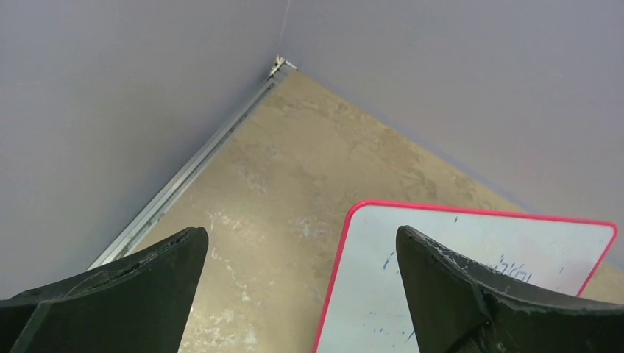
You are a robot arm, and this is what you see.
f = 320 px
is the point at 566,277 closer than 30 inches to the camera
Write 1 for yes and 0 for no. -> 1
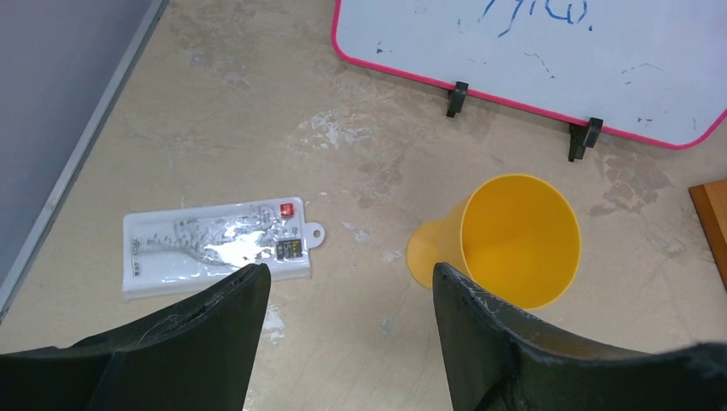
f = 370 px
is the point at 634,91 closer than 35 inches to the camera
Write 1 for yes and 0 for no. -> 1
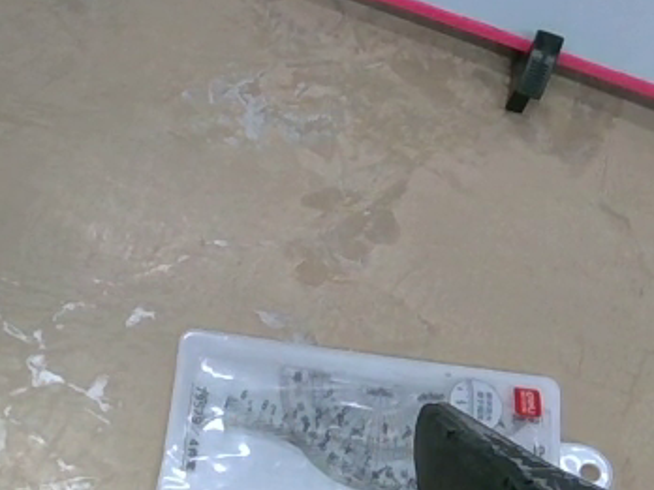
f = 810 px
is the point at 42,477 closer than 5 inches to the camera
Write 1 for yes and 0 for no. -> 0
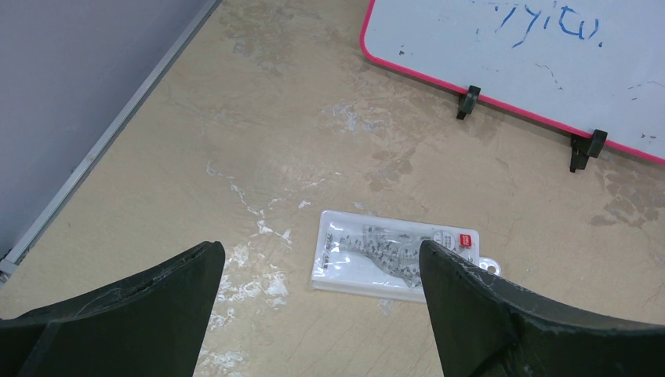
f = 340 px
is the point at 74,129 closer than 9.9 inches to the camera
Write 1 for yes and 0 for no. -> 0
